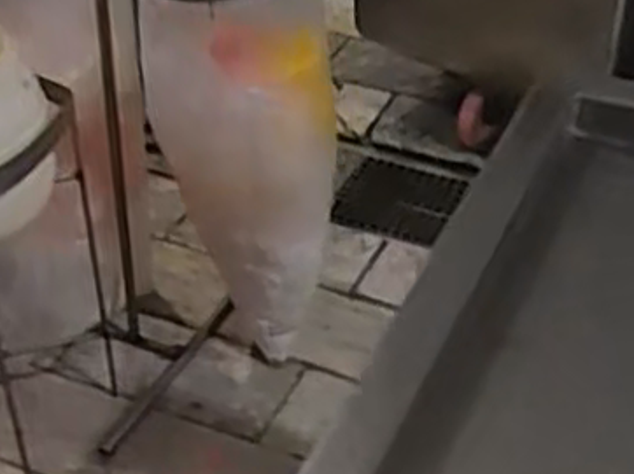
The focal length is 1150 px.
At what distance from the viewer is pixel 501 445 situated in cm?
75.2

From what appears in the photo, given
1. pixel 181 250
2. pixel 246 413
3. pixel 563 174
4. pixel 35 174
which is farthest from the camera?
pixel 181 250

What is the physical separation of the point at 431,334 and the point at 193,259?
60.15 inches

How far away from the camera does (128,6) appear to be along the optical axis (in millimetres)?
1586

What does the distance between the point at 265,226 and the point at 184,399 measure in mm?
340

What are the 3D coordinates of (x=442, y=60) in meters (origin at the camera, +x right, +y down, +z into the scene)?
(0.291, -0.410, 2.705)

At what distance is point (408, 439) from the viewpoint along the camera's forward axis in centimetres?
72.8

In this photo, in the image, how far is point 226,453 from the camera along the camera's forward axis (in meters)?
1.813

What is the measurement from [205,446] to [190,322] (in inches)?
11.16

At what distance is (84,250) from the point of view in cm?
189.3

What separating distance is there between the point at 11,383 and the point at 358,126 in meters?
1.042

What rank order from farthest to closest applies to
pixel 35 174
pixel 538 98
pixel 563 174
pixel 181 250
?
pixel 181 250 > pixel 35 174 > pixel 538 98 > pixel 563 174

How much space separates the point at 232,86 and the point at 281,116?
0.081 meters

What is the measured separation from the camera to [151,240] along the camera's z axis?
227.9 centimetres

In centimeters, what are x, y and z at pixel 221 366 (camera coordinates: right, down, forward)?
(-16.7, 22.7, 200.9)

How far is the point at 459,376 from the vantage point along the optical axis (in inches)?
30.83

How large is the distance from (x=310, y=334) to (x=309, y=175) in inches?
15.28

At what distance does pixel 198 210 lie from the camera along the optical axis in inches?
74.86

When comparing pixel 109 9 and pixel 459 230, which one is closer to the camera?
pixel 459 230

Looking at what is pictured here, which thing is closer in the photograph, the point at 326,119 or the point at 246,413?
the point at 326,119

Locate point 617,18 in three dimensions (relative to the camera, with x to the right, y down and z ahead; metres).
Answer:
(0.562, -0.408, 2.177)

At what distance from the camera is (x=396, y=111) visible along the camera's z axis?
8.558 ft
